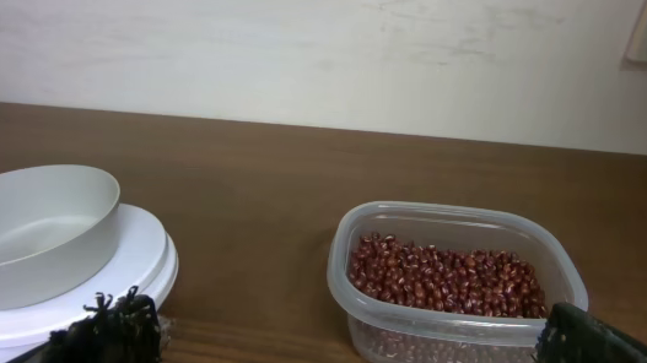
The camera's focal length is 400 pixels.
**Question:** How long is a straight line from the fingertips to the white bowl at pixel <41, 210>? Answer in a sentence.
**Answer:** Right now, the white bowl at pixel <41, 210> is 332 mm from the gripper tips.

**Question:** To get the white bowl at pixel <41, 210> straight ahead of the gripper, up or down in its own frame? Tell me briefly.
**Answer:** It's down.

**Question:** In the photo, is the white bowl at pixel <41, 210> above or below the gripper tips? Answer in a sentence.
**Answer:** In the photo, the white bowl at pixel <41, 210> is above the gripper tips.

